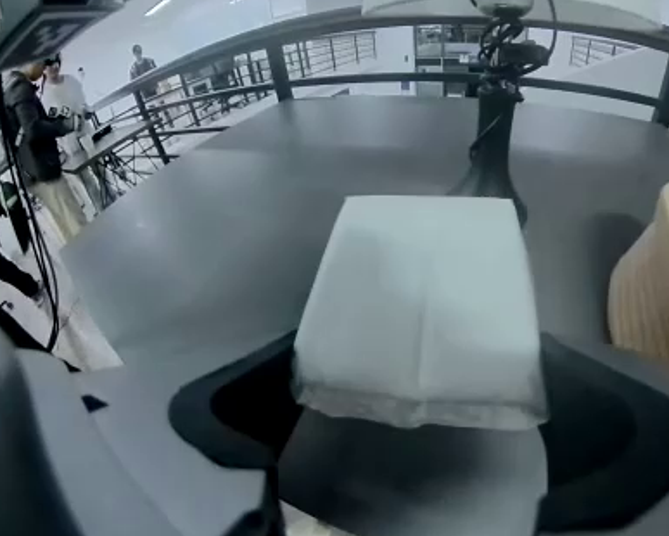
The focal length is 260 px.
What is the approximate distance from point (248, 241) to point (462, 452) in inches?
12.09

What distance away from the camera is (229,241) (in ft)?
1.15

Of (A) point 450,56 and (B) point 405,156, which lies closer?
(B) point 405,156

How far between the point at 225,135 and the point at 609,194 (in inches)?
35.45

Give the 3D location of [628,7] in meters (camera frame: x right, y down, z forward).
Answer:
(0.129, -0.119, 0.030)

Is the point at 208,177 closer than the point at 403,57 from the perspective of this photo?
Yes

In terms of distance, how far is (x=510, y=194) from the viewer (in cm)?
22.4

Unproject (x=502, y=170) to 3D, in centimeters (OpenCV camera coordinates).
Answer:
(16.2, -9.4, 20.8)

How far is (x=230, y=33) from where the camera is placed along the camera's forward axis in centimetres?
454.6

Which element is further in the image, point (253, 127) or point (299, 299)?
point (253, 127)

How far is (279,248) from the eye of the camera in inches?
12.35

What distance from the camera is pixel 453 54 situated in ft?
16.47

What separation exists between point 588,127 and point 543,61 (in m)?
0.46

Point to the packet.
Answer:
(419, 287)

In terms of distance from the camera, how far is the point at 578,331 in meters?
0.15

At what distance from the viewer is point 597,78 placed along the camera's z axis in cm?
94.0

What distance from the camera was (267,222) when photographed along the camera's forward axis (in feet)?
1.17

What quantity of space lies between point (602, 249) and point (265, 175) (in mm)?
509
